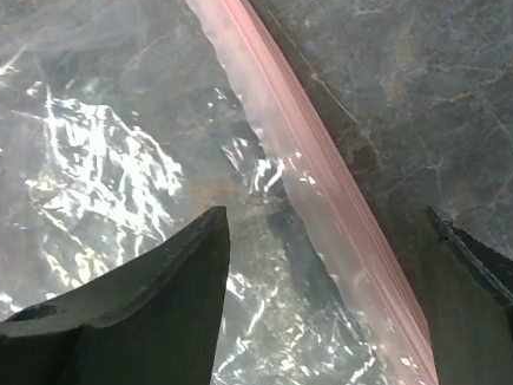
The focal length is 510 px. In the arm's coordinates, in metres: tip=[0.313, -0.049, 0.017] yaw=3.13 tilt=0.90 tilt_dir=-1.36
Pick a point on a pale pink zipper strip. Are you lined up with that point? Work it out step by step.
Pale pink zipper strip: pixel (328, 203)
Spot straight below the gripper: (330, 212)
Offset right in the image ≈ -0.001 m
Offset up in the image ≈ 0.002 m
Image right, in the arm's axes = (cos(yaw), sin(yaw)) = (cos(3.13), sin(3.13)) = (-1.000, 0.012)
Image up, in the arm's axes = (-sin(yaw), cos(yaw)) = (-0.012, -1.000)
Move = offset right * image right + offset up * image up = -0.001 * (-1.000, 0.012) + 0.002 * (-0.012, -1.000) = (0.001, -0.002) m
Goal = tip + move = (0.313, -0.049) + (0.001, -0.002) = (0.314, -0.051) m
Length of the move = sqrt(0.001^2 + (-0.002)^2) = 0.002 m
Lined up (within 0.02 m)? 0.002 < 0.02, so yes
